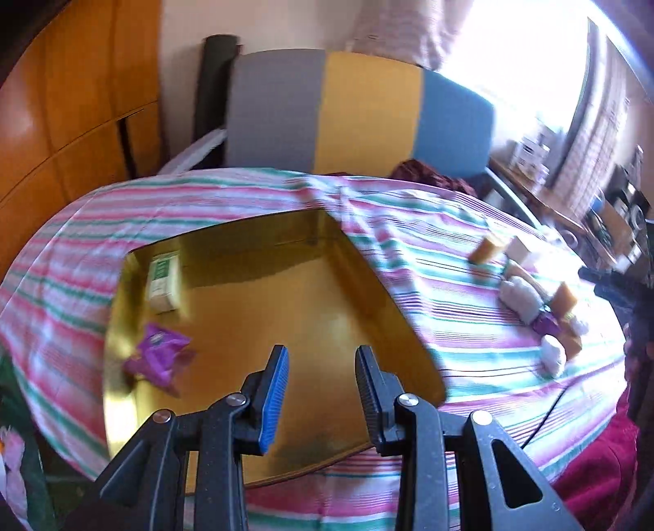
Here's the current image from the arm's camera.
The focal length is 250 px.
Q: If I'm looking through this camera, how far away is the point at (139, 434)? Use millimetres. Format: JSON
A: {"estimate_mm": 50}
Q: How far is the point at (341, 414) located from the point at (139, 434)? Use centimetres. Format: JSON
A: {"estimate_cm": 18.5}
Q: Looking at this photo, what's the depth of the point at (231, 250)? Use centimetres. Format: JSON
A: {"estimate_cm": 31.3}
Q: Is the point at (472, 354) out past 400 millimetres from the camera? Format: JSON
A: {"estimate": false}
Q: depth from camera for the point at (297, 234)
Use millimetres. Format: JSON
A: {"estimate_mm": 333}
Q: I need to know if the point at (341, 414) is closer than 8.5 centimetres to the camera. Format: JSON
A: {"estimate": false}
